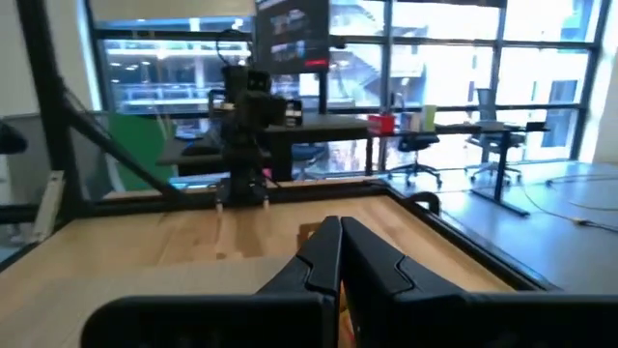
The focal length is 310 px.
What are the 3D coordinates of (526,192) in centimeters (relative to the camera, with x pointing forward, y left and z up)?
(343.0, -232.6, -19.7)

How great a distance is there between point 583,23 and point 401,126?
3.834 metres

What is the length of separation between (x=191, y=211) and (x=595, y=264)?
2623 mm

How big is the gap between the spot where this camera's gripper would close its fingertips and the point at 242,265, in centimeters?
41.2

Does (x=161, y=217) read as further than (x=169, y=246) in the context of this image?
Yes

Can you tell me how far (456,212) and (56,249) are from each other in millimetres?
3072

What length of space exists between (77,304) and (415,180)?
3.923 meters

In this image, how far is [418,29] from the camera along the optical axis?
150.51 inches

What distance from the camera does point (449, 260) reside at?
50.2cm

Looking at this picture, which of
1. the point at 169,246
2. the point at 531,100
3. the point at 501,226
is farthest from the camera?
the point at 531,100

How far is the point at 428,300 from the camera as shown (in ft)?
0.170

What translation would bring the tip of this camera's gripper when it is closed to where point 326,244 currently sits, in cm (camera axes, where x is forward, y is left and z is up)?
(-2.8, 0.8, 0.1)

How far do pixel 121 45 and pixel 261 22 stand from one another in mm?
2512

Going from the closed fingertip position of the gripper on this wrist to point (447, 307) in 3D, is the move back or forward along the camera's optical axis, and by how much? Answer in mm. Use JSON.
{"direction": "back", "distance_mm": 68}

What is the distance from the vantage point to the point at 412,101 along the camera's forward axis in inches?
158.25

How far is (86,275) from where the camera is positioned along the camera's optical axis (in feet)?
1.492

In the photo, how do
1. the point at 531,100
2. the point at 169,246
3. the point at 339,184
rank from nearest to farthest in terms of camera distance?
the point at 169,246, the point at 339,184, the point at 531,100

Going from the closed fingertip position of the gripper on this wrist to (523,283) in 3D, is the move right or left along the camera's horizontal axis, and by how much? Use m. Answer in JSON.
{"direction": "right", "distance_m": 0.271}

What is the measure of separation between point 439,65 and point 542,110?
1.800m

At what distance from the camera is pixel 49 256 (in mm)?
511

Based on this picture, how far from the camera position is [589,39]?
4.378 metres

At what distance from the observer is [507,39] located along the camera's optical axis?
13.508ft

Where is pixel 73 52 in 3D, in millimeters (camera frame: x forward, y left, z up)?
(2700, 2108, 1064)

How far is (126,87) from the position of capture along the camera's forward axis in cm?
328.0

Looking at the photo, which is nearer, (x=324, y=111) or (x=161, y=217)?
(x=161, y=217)

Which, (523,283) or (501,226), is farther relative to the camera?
(501,226)

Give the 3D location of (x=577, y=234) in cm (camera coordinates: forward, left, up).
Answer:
(253.1, -213.7, -48.5)
